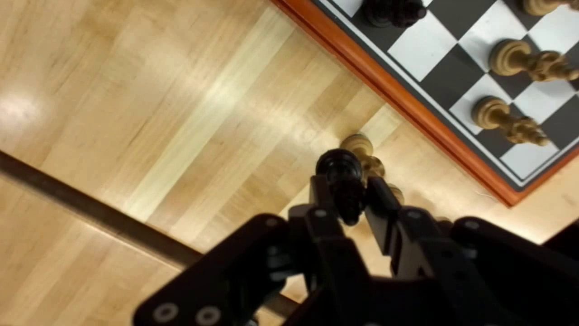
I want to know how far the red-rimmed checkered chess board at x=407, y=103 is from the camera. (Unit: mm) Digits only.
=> 281
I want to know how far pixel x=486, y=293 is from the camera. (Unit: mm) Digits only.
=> 78
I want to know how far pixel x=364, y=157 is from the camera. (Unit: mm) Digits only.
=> 276
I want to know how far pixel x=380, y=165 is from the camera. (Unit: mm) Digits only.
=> 268
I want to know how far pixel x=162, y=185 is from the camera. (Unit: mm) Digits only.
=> 320
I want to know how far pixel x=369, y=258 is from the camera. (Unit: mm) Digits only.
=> 387
